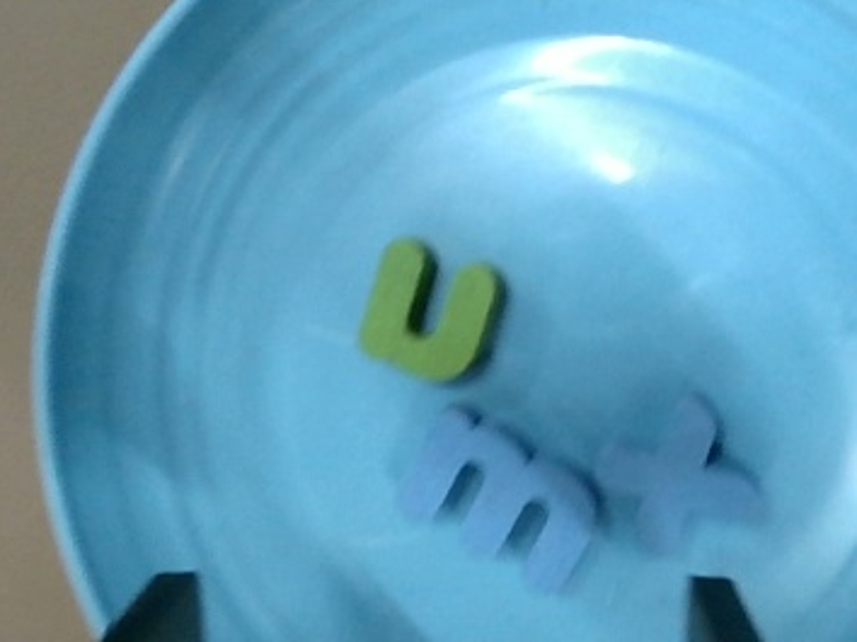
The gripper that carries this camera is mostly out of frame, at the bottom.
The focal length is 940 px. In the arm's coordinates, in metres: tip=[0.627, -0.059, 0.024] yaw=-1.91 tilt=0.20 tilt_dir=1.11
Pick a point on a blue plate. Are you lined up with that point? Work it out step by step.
Blue plate: at (775, 163)
Going straight down, the gripper lands at: (472, 589)
Error right in the picture ≈ 0.058 m
Error up in the picture ≈ 0.082 m
Picture right, in the arm's axes = (cos(yaw), sin(yaw)) = (cos(-1.91), sin(-1.91)) = (-0.333, -0.943)
Picture up, in the arm's axes = (-sin(yaw), cos(yaw)) = (0.943, -0.333)
Move = error right * picture right + error up * picture up = 0.058 * (-0.333, -0.943) + 0.082 * (0.943, -0.333) = (0.058, -0.082) m
New position = tip + move = (0.627, -0.059) + (0.058, -0.082) = (0.685, -0.141) m
Distance to move = sqrt(0.058^2 + (-0.082)^2) = 0.100 m
Lined up (within 0.02 m)? 0.100 >= 0.02, so no
